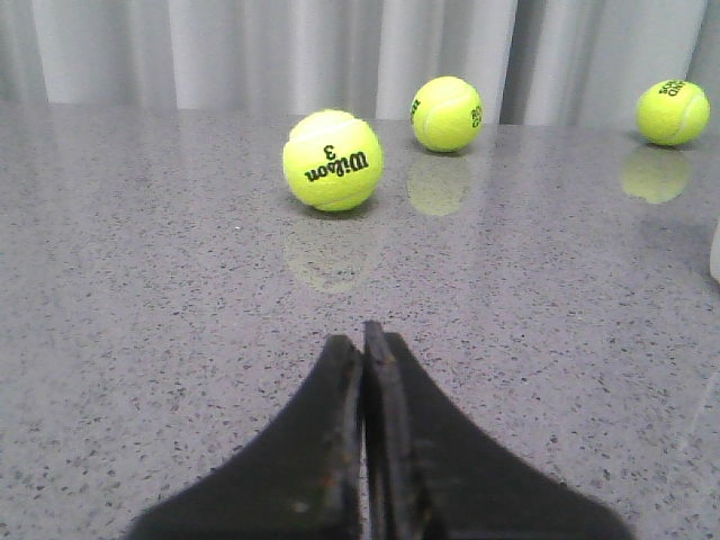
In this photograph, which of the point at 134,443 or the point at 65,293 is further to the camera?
the point at 65,293

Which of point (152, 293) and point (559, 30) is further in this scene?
point (559, 30)

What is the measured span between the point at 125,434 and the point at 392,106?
0.51 m

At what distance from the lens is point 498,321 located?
0.906 ft

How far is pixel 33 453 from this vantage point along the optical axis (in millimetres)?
192

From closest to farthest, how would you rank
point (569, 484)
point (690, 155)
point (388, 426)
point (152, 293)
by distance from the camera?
1. point (388, 426)
2. point (569, 484)
3. point (152, 293)
4. point (690, 155)

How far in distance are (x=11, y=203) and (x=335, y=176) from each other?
0.23 metres

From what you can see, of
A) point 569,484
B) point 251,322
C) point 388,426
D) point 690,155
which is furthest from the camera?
point 690,155

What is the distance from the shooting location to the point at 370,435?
0.10m

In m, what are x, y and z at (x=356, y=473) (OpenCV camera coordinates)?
(-0.001, 0.035, 0.084)

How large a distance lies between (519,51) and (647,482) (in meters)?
0.55

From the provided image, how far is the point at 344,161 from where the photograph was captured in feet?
1.18

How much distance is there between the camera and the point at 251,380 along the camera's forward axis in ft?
0.75

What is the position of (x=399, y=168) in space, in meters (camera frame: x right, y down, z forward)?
(0.035, -0.069, 0.492)

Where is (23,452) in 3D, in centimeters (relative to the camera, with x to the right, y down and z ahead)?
(-11.7, 7.2, 19.2)

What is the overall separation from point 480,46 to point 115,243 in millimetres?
461

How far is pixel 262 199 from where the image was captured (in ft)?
1.35

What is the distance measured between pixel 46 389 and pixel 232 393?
2.87 inches

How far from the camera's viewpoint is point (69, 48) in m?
0.63

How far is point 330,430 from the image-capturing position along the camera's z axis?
0.08m

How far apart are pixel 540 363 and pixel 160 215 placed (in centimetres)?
26.4

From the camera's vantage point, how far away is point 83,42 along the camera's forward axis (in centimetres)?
62.8

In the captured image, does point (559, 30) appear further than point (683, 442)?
Yes
